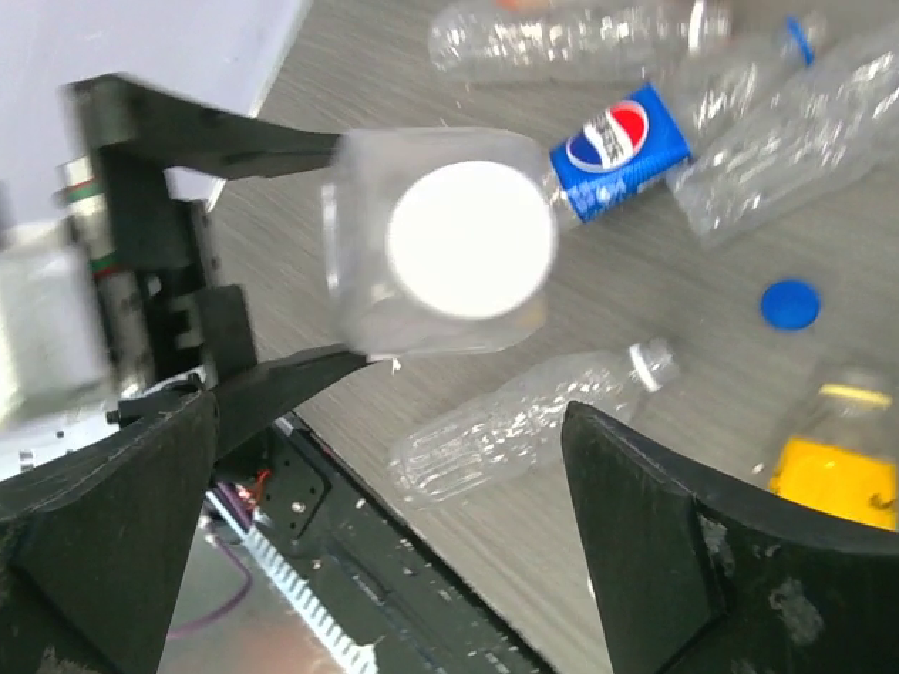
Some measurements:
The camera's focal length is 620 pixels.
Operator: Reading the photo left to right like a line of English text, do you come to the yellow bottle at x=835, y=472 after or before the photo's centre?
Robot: After.
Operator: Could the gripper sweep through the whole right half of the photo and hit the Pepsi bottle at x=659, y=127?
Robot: Yes.
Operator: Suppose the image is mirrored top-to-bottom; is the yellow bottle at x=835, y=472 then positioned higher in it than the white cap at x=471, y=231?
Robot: Yes.
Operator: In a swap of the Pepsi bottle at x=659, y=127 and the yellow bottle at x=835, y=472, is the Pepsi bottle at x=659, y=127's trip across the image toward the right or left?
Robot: Right.
